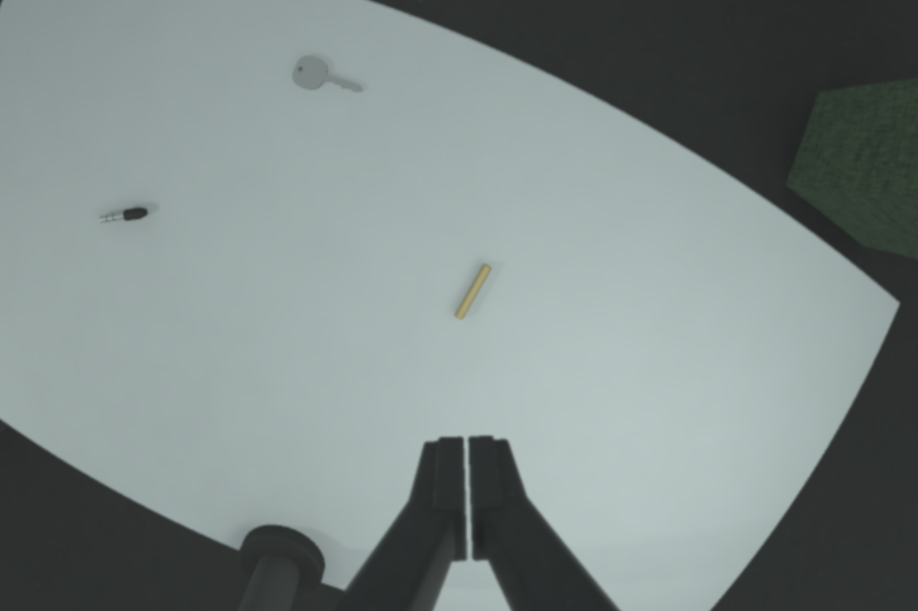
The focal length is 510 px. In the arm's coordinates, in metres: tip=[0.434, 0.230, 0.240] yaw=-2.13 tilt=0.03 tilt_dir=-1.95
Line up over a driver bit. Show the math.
Driver bit: pixel (472, 291)
Spot straight below the gripper: (450, 275)
Offset right in the image ≈ 0.017 m
Offset up in the image ≈ -0.012 m
Image right, in the arm's axes = (cos(yaw), sin(yaw)) = (cos(-2.13), sin(-2.13)) = (-0.531, -0.848)
Image up, in the arm's axes = (-sin(yaw), cos(yaw)) = (0.848, -0.531)
Move = offset right · image right + offset up · image up = 0.017 · (-0.531, -0.848) + (-0.012) · (0.848, -0.531) = (-0.019, -0.008) m
Goal = tip + move = (0.434, 0.230) + (-0.019, -0.008) = (0.415, 0.222) m
Length of the move = √((-0.019)² + (-0.008)²) = 0.021 m
Lined up to begin with (within 0.02 m)? 0.021 ≥ 0.02, so no
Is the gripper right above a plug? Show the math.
Plug: pixel (126, 214)
Spot straight below the gripper: (450, 275)
Offset right in the image ≈ -0.273 m
Offset up in the image ≈ 0.067 m
Image right, in the arm's axes = (cos(yaw), sin(yaw)) = (cos(-2.13), sin(-2.13)) = (-0.531, -0.848)
Image up, in the arm's axes = (-sin(yaw), cos(yaw)) = (0.848, -0.531)
Move = offset right · image right + offset up · image up = -0.273 · (-0.531, -0.848) + 0.067 · (0.848, -0.531) = (0.202, 0.196) m
Goal = tip + move = (0.434, 0.230) + (0.202, 0.196) = (0.636, 0.426) m
Length of the move = √(0.202² + 0.196²) = 0.281 m
Lined up (within 0.02 m)? 0.281 ≥ 0.02, so no
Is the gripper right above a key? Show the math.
Key: pixel (318, 76)
Spot straight below the gripper: (450, 275)
Offset right in the image ≈ -0.097 m
Offset up in the image ≈ 0.161 m
Image right, in the arm's axes = (cos(yaw), sin(yaw)) = (cos(-2.13), sin(-2.13)) = (-0.531, -0.848)
Image up, in the arm's axes = (-sin(yaw), cos(yaw)) = (0.848, -0.531)
Move = offset right · image right + offset up · image up = -0.097 · (-0.531, -0.848) + 0.161 · (0.848, -0.531) = (0.188, -0.003) m
Goal = tip + move = (0.434, 0.230) + (0.188, -0.003) = (0.622, 0.227) m
Length of the move = √(0.188² + (-0.003)²) = 0.188 m
Lined up (within 0.02 m)? 0.188 ≥ 0.02, so no
